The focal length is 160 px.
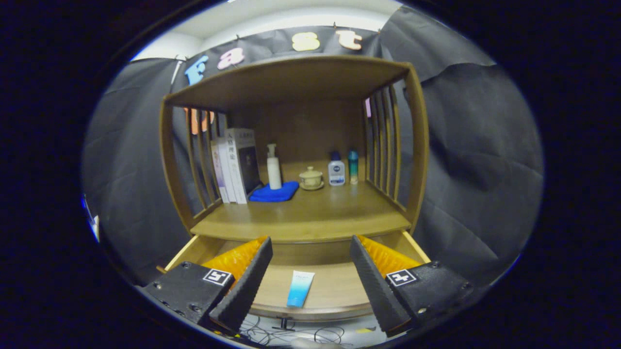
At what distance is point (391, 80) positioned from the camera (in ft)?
0.913

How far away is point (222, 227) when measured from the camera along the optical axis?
0.316m

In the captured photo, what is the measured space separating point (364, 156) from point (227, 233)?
1.817 feet

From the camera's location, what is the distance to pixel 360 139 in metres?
0.581

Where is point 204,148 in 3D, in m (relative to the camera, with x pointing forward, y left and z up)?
(0.394, 0.348, 0.104)

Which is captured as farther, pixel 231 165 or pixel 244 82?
pixel 231 165

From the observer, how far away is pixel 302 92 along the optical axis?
1.346 ft

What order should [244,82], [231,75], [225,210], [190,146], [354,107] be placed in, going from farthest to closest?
[354,107] → [225,210] → [190,146] → [244,82] → [231,75]

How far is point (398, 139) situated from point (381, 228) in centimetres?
23.4

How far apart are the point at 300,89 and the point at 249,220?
1.428ft

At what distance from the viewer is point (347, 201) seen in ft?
1.446

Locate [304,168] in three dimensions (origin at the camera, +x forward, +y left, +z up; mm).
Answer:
(612, 41, 38)

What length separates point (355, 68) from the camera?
0.236 metres

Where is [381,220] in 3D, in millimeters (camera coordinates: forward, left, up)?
(316, -149, -110)

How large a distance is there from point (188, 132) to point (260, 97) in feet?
0.816

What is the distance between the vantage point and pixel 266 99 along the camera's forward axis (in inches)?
17.26

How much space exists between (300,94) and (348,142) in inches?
10.83

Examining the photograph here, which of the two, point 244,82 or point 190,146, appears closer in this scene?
point 244,82

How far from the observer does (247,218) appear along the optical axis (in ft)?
1.190

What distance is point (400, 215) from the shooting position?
318 mm

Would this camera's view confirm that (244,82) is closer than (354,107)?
Yes

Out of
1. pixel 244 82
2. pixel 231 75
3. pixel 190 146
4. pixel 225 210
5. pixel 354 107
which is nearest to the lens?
pixel 231 75

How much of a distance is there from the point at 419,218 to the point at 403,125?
662mm
